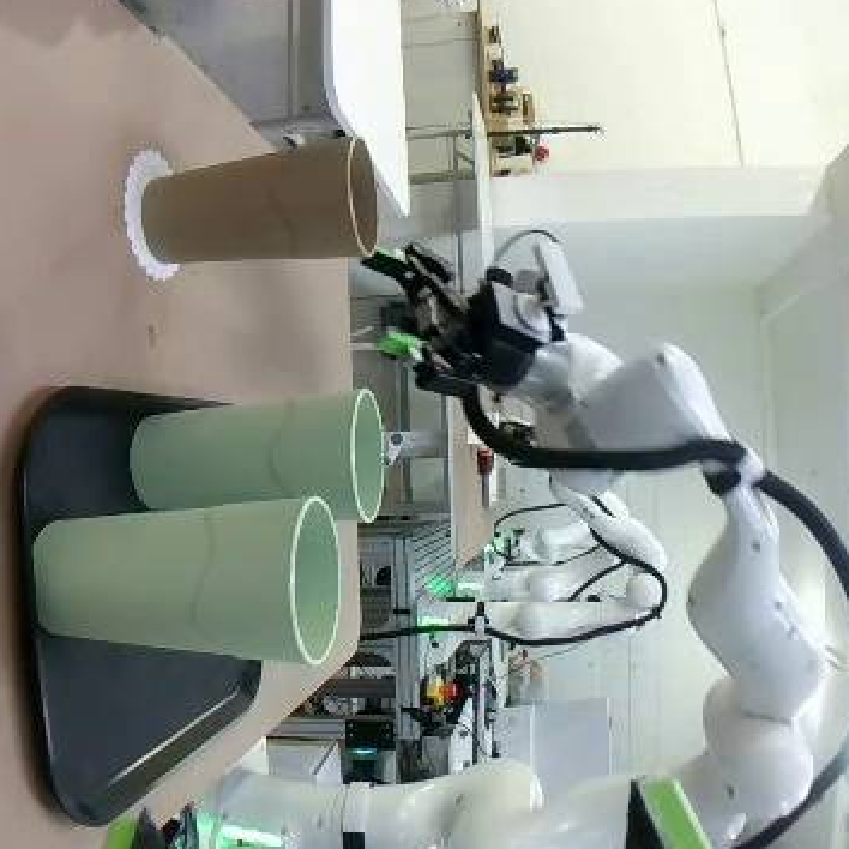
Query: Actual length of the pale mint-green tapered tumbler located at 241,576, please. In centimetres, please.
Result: 17.0
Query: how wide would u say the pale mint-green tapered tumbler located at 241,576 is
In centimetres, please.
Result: 7.0
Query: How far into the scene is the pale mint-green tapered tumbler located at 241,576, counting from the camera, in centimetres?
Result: 40.7
